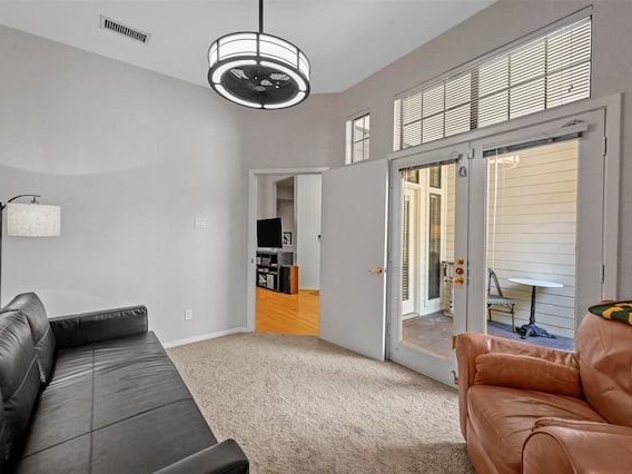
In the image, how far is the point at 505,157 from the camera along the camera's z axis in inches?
94.5

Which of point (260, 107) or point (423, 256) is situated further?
point (423, 256)

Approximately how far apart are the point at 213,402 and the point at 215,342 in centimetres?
139

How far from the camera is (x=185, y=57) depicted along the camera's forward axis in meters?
3.25

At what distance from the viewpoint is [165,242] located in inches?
143

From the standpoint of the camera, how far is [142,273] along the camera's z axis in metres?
3.50

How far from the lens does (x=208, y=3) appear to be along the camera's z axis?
8.18 ft

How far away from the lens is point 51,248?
3013mm

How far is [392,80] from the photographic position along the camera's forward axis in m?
3.29

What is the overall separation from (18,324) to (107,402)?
658 mm

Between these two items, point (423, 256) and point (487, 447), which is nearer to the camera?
point (487, 447)

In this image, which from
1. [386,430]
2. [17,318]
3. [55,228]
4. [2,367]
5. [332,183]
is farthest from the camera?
[332,183]

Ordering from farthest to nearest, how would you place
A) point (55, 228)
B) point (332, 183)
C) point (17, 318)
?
point (332, 183), point (55, 228), point (17, 318)

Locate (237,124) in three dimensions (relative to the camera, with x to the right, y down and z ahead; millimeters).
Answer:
(-1012, -1464, 4114)

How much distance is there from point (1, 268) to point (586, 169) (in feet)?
14.8

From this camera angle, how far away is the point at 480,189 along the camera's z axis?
2521 millimetres

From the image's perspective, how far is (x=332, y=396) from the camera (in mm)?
2534

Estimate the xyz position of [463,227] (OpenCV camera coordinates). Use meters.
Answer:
(1.25, -0.08, 2.62)

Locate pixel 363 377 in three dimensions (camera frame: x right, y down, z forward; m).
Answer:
(0.44, 1.29, 2.87)

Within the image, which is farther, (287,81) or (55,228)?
(55,228)

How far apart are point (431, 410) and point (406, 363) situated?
30.0 inches

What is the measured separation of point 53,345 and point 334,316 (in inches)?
101

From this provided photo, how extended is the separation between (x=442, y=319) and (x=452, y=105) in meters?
1.96
